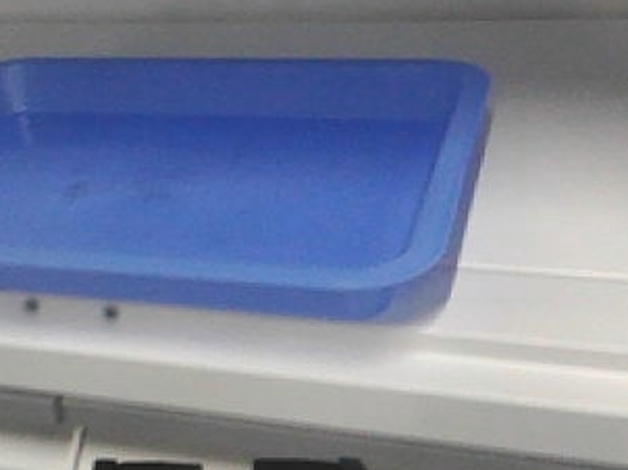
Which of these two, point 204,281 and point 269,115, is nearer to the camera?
point 204,281

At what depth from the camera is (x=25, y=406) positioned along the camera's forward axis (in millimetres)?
444

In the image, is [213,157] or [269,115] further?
[269,115]

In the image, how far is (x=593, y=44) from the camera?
2.270 feet

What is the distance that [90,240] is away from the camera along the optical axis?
1.605 feet

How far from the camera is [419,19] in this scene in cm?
78.0

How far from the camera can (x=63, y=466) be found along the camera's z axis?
1.509 ft

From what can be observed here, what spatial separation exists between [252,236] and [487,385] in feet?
0.478

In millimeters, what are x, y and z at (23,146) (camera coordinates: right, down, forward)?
(-172, -53, 600)

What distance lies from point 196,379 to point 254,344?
28 mm

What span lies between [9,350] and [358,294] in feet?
0.519

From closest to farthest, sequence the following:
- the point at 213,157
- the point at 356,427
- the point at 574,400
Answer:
the point at 574,400 < the point at 356,427 < the point at 213,157

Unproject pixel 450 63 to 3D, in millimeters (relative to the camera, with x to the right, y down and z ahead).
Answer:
(75, -96, 586)

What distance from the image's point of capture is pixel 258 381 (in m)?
0.403

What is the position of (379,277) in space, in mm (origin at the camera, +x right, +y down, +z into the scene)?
(24, 16, 382)

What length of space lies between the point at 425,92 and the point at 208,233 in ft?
0.564

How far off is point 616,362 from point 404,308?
82 mm

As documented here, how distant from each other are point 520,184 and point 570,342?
0.139 metres

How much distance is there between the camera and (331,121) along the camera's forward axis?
1.970 feet

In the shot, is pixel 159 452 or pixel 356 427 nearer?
pixel 356 427

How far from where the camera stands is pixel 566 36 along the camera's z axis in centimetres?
71.3

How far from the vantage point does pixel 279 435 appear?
41.3cm

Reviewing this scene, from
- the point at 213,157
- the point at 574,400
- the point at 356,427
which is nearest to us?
the point at 574,400
